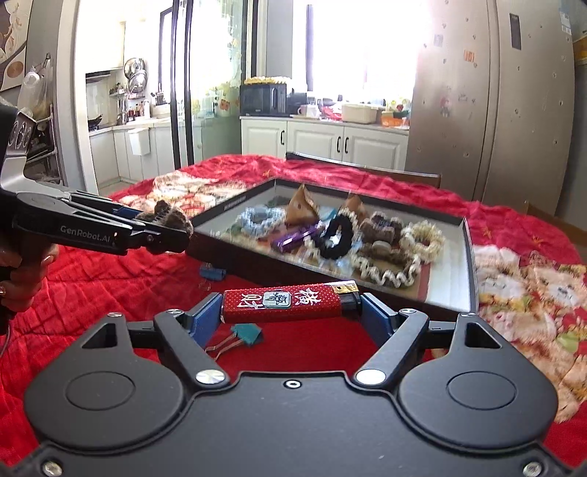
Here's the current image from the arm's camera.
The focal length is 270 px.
- What's the z-distance of pixel (274,190) from the camera, in meters? Round it.
- 0.47 m
- distance camera the black microwave at (263,99)
(in meters) Round it.
- 1.97 m
- How far away does the cream tub at (360,113) sit from the point where this was shot, in meters? Round it.
- 1.74 m
- depth of pixel (106,206)
(in meters) Round it.
- 0.21 m
